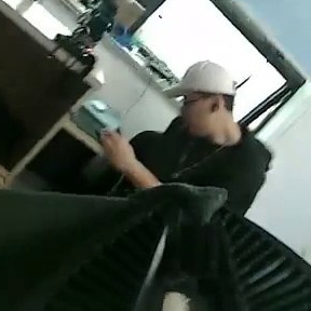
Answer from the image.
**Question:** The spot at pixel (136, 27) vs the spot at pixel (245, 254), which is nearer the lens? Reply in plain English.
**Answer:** Between the spot at pixel (245, 254) and the spot at pixel (136, 27), the nearer to the camera turns out to be the spot at pixel (245, 254).

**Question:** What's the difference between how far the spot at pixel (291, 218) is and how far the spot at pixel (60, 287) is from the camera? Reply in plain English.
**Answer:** The offset in depth of the spot at pixel (291, 218) relative to the spot at pixel (60, 287) is 8.9 feet.

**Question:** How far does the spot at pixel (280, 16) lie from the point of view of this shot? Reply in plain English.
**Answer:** The camera sees the spot at pixel (280, 16) at a depth of 7.7 feet.

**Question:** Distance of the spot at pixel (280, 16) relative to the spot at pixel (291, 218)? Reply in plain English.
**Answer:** The spot at pixel (280, 16) lies at a distance from the spot at pixel (291, 218) of about 3.9 feet.

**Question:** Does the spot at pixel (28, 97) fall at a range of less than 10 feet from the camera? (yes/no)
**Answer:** Yes

